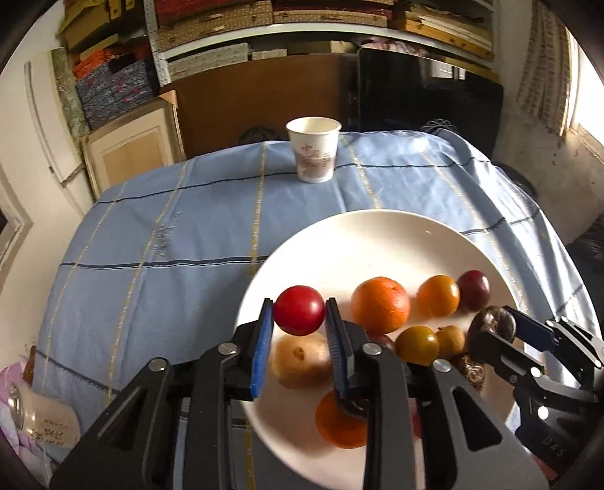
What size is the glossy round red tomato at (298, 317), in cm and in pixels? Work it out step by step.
Real span ≈ 2.7 cm
Endpoints: (298, 285), (298, 336)
Span in the image = 336 − 285 = 51 px
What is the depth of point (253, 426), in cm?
11.4
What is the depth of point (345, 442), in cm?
10.1
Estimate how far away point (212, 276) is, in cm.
23.4
